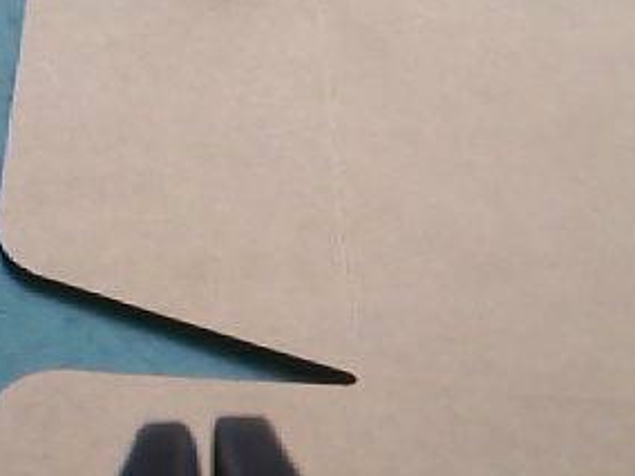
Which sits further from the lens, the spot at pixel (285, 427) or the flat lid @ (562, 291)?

the flat lid @ (562, 291)

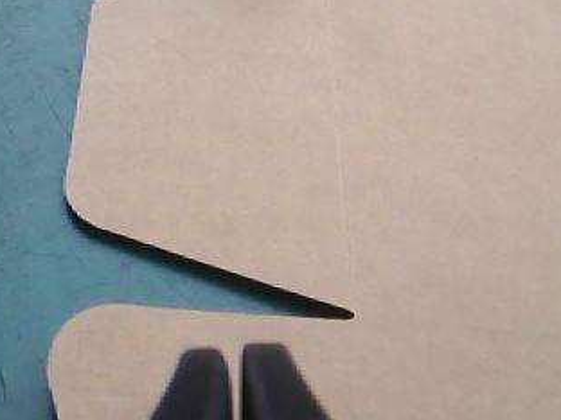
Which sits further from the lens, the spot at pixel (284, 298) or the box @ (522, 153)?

the box @ (522, 153)

